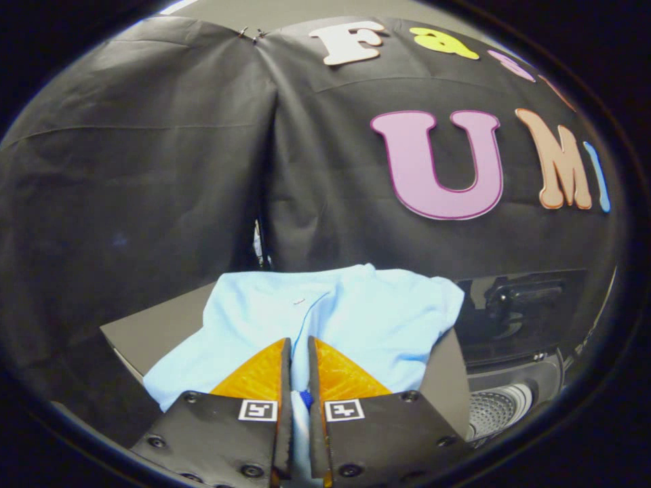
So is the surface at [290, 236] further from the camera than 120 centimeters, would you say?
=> Nope.
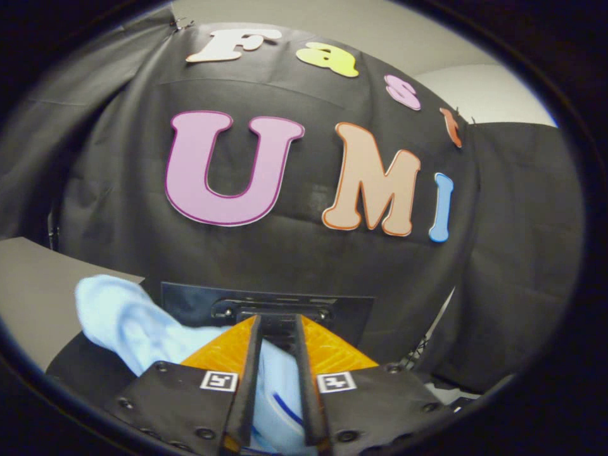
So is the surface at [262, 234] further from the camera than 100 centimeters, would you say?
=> Nope.
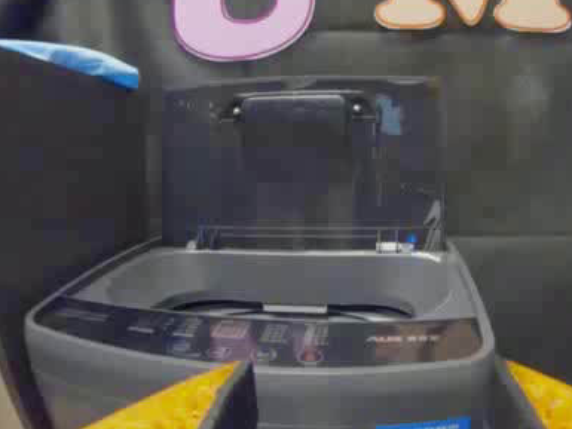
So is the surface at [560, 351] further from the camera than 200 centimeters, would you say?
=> Nope.
